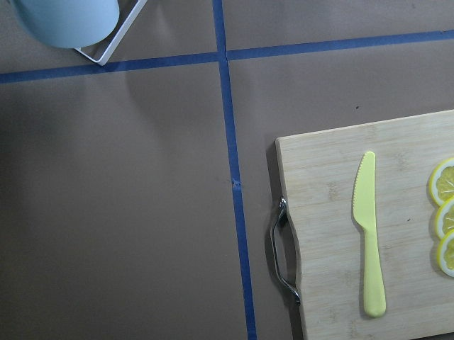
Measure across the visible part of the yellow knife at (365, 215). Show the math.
Actual size ≈ 17.1 cm
Opposite edges: (361, 158), (373, 317)
Apparent size = √((373 - 361)² + (317 - 158)²) = 159 px
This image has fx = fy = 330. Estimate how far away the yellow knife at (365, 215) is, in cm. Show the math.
Distance = focal length × actual size / apparent size = 330 × 17.1 / 159 = 35.5 cm
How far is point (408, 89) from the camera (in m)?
0.35
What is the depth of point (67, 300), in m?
0.35
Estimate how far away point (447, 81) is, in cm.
35.3
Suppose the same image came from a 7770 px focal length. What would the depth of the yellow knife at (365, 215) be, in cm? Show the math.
Distance = focal length × actual size / apparent size = 7770 × 17.1 / 159 = 835.6 cm
